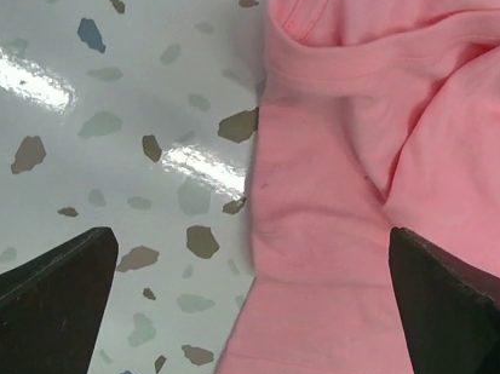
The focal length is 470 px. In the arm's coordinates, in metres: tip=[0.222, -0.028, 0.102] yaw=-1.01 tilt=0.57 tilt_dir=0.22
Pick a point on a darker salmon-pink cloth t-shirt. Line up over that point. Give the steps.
Darker salmon-pink cloth t-shirt: at (460, 95)
Where the gripper would land: (218, 150)
Gap right in the picture ≈ 0.123 m
Gap up in the picture ≈ 0.027 m
Picture right, in the arm's axes = (cos(yaw), sin(yaw)) = (cos(-1.01), sin(-1.01)) = (0.532, -0.847)
Picture up, in the arm's axes = (-sin(yaw), cos(yaw)) = (0.847, 0.532)
Move = gap right × picture right + gap up × picture up = 0.123 × (0.532, -0.847) + 0.027 × (0.847, 0.532) = (0.088, -0.090) m
Target = tip + move = (0.222, -0.028) + (0.088, -0.090) = (0.310, -0.118) m
Distance to move = √(0.088² + (-0.090)²) = 0.126 m
Lined up already (within 0.02 m)? 0.126 ≥ 0.02, so no
